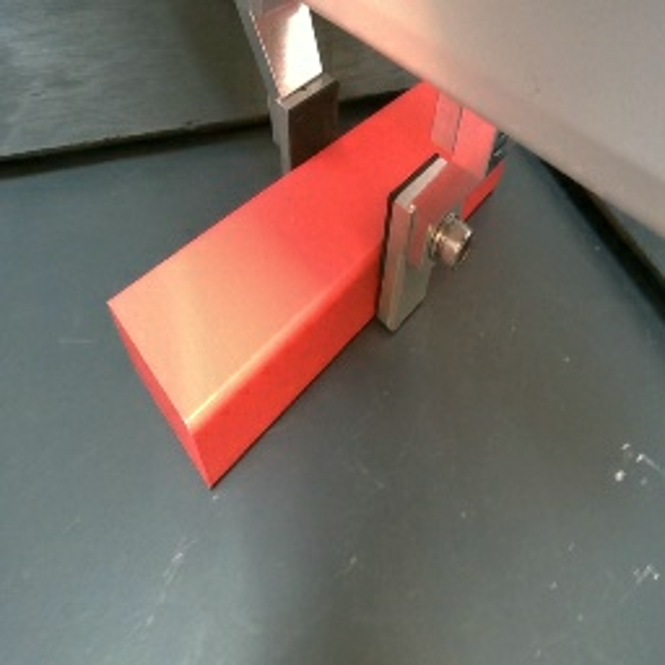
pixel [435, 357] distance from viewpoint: 5.3 inches.
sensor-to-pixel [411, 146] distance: 5.7 inches.
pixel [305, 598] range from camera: 3.9 inches.
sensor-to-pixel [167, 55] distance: 6.6 inches.
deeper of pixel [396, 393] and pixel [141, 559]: Pixel [396, 393].
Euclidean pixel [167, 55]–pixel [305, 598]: 6.4 inches.
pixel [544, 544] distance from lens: 4.3 inches.
